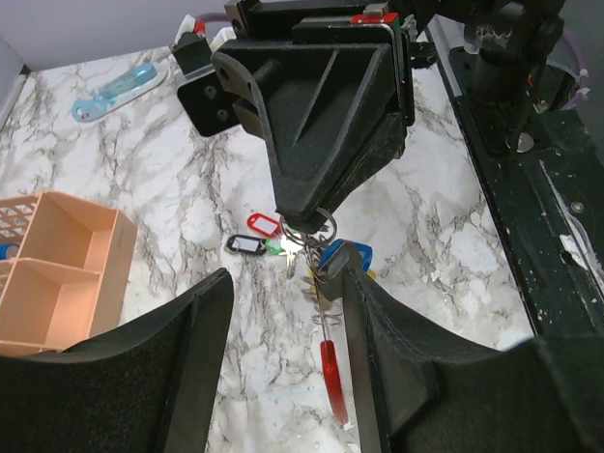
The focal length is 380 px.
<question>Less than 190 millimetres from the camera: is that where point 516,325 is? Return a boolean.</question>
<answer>false</answer>
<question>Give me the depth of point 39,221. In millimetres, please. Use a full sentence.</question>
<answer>The scene depth at point 39,221 is 397 millimetres.</answer>
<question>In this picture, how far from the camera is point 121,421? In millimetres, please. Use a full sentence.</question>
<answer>The z-distance from the camera to point 121,421 is 60 millimetres.</answer>
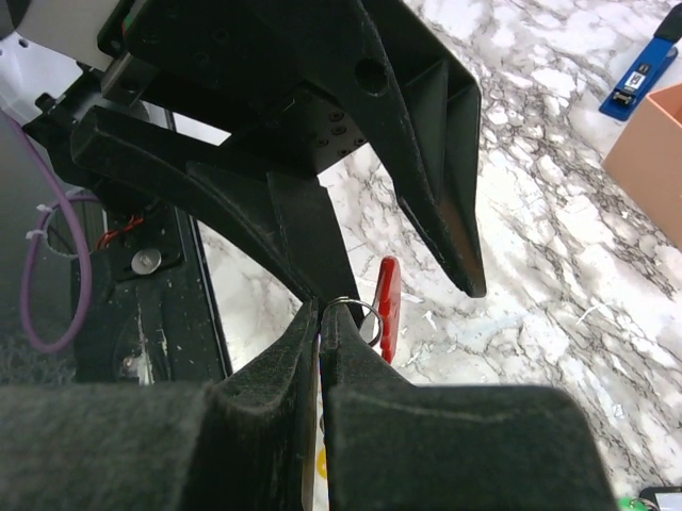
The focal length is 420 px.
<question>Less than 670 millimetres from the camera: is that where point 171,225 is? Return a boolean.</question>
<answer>true</answer>
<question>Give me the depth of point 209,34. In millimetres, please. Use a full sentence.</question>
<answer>The scene depth at point 209,34 is 114 millimetres.</answer>
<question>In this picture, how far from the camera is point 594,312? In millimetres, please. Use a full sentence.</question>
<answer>The z-distance from the camera to point 594,312 is 359 millimetres.</answer>
